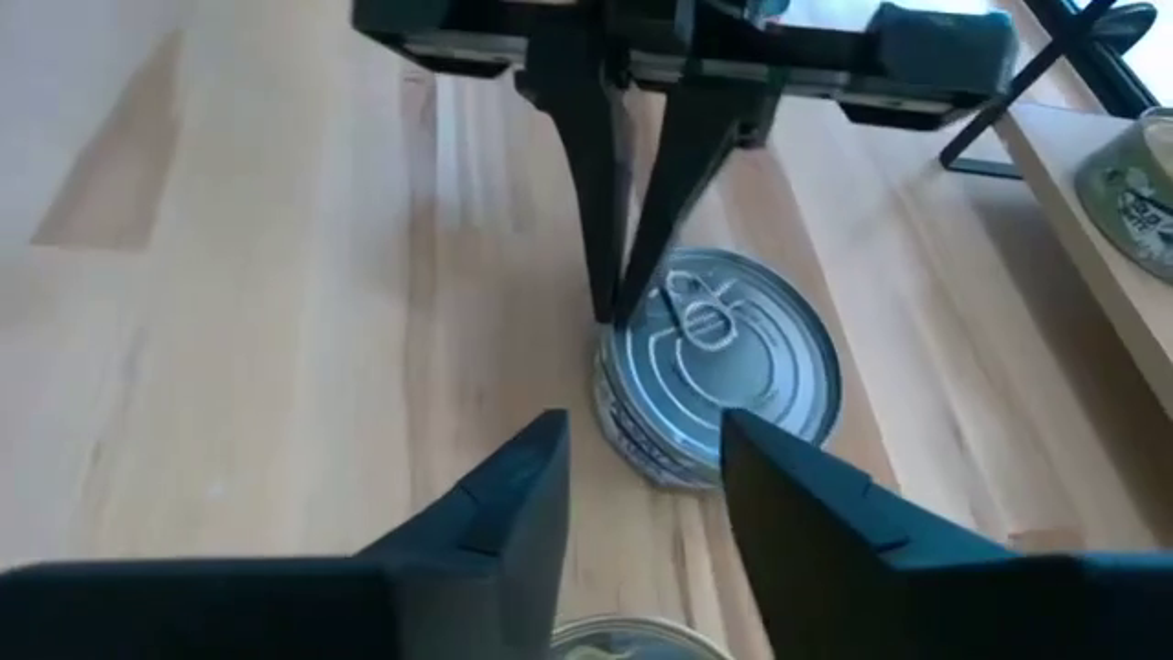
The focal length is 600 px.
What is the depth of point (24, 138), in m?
0.204
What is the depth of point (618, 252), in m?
0.193
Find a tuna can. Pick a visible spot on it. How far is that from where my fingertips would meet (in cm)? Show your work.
Where the fingertips would meet: pixel (656, 433), depth: about 10.9 cm
Tuna can: pixel (723, 347), depth: about 20.7 cm
Ahead = object depth - fingertip depth = 20.7 - 10.9 = 9.8 cm
Right of the fingertips: about 3.2 cm
Down from the fingertips: about -1.3 cm
Distance = sqrt(ahead^2 + right^2 + down^2) = sqrt(9.8^2 + 3.2^2 + (-1.3)^2) = 10.4 cm
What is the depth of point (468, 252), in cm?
23.1
